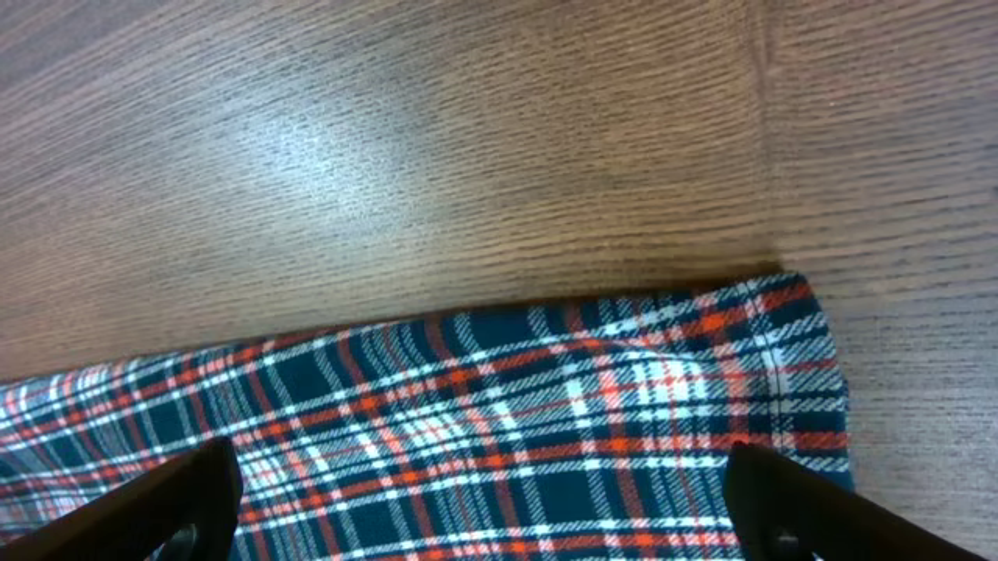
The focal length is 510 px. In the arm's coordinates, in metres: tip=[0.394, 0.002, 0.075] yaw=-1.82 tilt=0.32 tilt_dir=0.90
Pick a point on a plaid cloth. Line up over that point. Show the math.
Plaid cloth: at (493, 433)
Spot straight below the gripper: (560, 325)
Error right in the image ≈ -0.025 m
Error up in the image ≈ -0.050 m
Image right, in the arm's axes = (cos(yaw), sin(yaw)) = (cos(-1.82), sin(-1.82)) = (-0.247, -0.969)
Image up, in the arm's axes = (-sin(yaw), cos(yaw)) = (0.969, -0.247)
Move = error right × image right + error up × image up = -0.025 × (-0.247, -0.969) + (-0.050) × (0.969, -0.247) = (-0.042, 0.037) m
New position = tip + move = (0.394, 0.002) + (-0.042, 0.037) = (0.352, 0.039) m
Distance to move = √((-0.042)² + 0.037²) = 0.056 m
Lined up already (within 0.02 m)? 0.056 ≥ 0.02, so no
